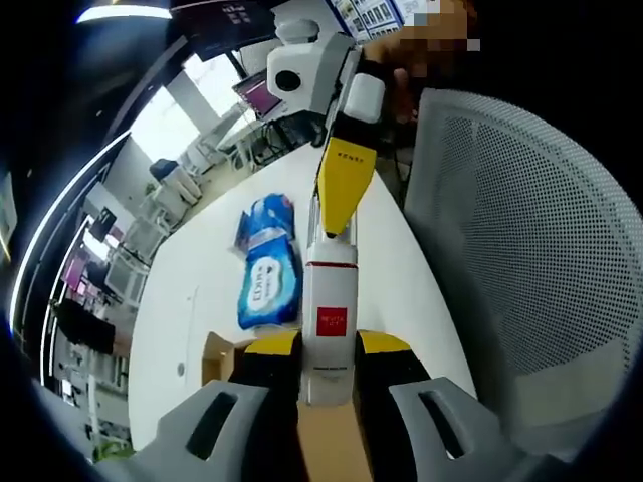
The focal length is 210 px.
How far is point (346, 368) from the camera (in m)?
0.095
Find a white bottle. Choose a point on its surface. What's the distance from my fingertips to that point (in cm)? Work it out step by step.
Where the fingertips would meet: pixel (325, 321), depth ≈ 12.4 cm
White bottle: pixel (330, 311), depth ≈ 10.6 cm
Ahead = object depth - fingertip depth = 10.6 - 12.4 = -1.8 cm
Right of the fingertips ≈ 0.3 cm
Down from the fingertips ≈ -1.3 cm
Straight-line distance = sqrt(ahead^2 + right^2 + down^2) = sqrt((-1.8)^2 + 0.3^2 + (-1.3)^2) = 2.2 cm
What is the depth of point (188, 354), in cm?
38.4
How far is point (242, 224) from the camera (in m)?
0.475
